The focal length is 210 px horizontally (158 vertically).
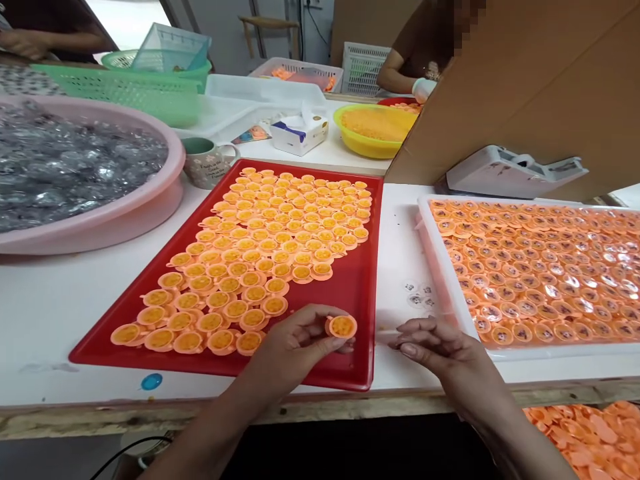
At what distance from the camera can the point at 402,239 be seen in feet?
1.426

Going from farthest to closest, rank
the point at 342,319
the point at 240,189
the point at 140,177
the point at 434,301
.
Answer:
the point at 240,189 → the point at 140,177 → the point at 434,301 → the point at 342,319

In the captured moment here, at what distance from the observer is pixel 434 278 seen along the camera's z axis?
369 mm

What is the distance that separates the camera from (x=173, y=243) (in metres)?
0.386

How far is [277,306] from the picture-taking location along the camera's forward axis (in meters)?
0.341

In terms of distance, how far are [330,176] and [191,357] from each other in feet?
1.632

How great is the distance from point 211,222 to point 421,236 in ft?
1.377

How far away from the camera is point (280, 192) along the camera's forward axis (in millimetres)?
473

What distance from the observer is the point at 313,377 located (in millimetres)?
285

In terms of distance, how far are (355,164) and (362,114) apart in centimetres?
18.7

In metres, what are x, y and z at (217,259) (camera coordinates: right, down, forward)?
(-0.170, 0.043, 0.375)

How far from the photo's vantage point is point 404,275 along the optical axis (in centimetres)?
39.0

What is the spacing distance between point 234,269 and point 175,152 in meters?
0.270

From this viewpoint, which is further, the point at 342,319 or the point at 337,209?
the point at 337,209

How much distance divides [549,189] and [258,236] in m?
0.619

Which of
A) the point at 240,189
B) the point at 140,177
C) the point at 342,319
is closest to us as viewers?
the point at 342,319

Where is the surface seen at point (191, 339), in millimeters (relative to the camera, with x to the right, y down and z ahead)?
(-167, 174, 302)

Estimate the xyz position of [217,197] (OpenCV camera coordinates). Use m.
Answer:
(-0.204, -0.114, 0.447)

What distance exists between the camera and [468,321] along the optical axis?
0.275m

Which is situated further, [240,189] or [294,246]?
[240,189]

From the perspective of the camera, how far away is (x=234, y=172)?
0.491m

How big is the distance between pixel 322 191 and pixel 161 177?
278 mm
